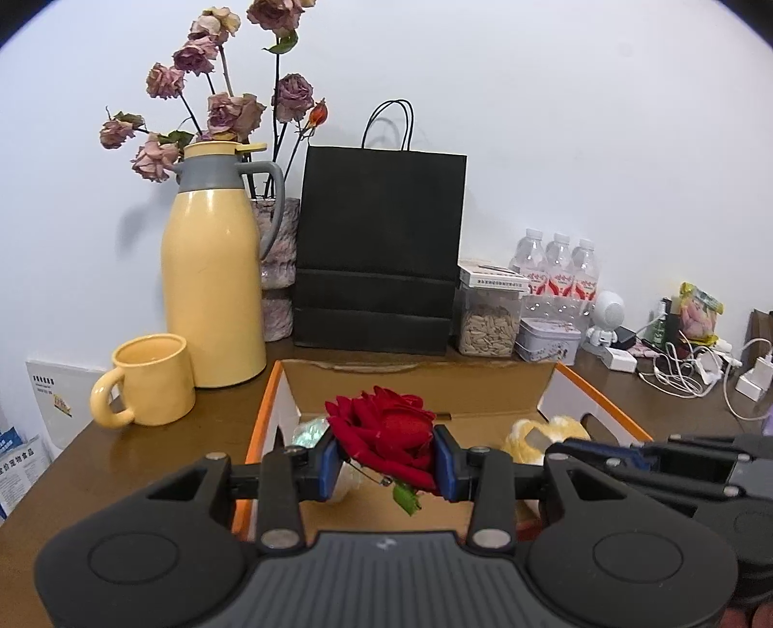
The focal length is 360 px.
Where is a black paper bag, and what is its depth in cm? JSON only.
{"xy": [379, 251], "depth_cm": 54.2}
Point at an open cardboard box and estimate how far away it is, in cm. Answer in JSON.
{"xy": [416, 372], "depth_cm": 38.5}
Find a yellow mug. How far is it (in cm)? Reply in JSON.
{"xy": [152, 379], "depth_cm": 31.8}
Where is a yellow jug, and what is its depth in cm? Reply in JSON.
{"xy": [213, 285], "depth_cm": 39.0}
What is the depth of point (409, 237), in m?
0.532
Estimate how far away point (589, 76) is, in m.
0.505
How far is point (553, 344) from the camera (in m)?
0.576
